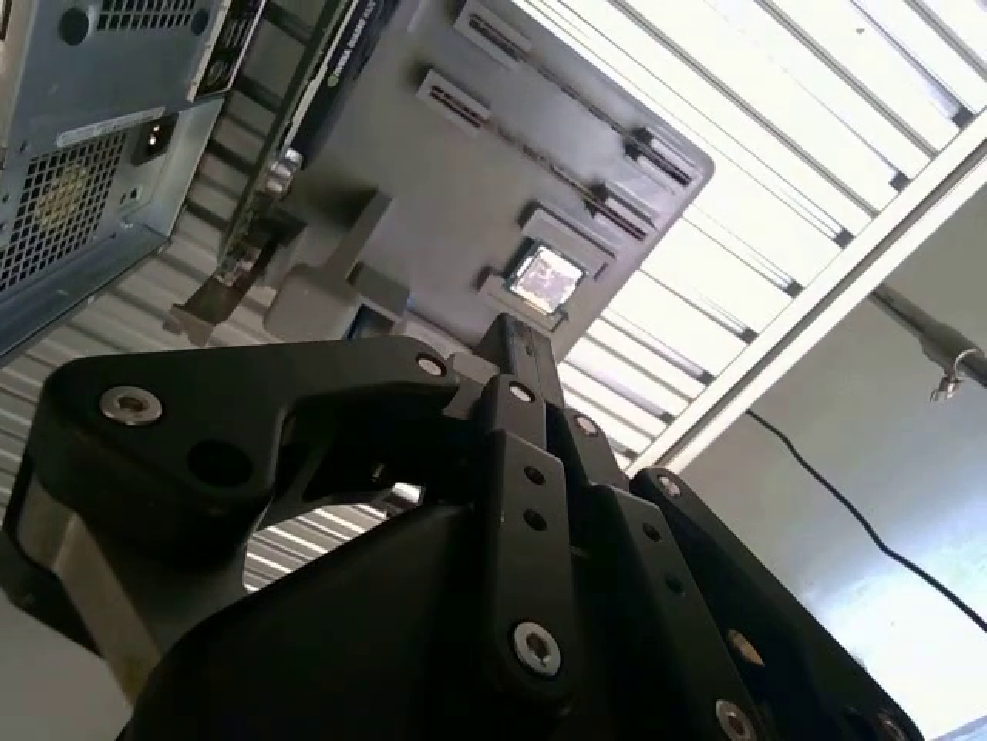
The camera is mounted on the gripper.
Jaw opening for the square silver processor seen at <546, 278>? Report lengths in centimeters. Looks like 3.4 centimeters.
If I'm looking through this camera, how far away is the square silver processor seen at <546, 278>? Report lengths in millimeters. It's roughly 353 millimeters from the lens.
